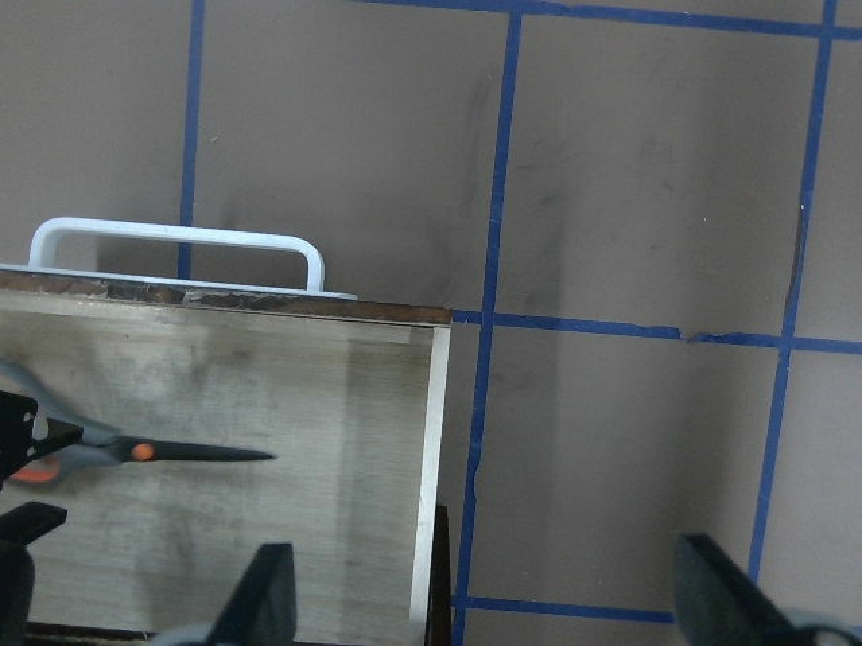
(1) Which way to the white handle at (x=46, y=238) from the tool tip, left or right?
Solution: Hmm, left.
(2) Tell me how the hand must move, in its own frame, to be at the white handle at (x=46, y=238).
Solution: Shift 24 cm to the left, 9 cm up and 21 cm forward.
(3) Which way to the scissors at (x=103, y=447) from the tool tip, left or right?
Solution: Hmm, left.
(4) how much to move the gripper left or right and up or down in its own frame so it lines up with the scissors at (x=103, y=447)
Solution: To center the scissors at (x=103, y=447) on the tool axis, the gripper moves 22 cm to the left and 4 cm down.
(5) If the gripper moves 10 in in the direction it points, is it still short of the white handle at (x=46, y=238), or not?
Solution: No
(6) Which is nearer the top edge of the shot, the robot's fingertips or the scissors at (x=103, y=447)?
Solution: The scissors at (x=103, y=447) is nearer the top of the shot than the robot's fingertips.
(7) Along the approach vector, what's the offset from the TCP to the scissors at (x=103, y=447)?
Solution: Approximately 22 cm.
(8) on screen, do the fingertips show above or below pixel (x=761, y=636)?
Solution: In the image, the fingertips are above pixel (x=761, y=636).
